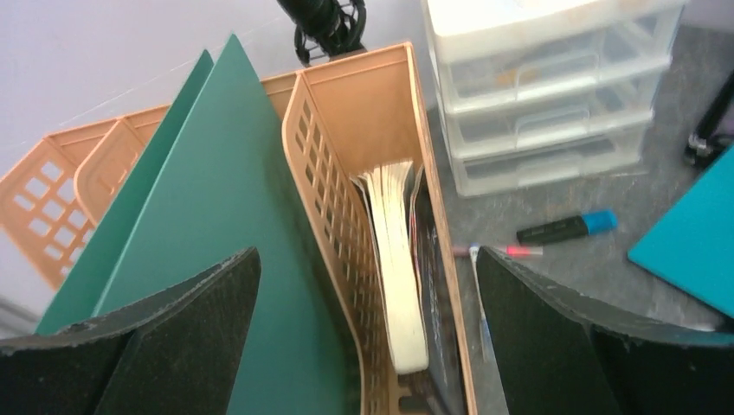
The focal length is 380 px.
For 'the gripper does not have the green folder on its ___ side' to be accurate in the camera view, which word goes in the blank, left or right?
Answer: Right
Would the green folder have to shift right in the image to move horizontally toward the thick book?
Answer: Yes
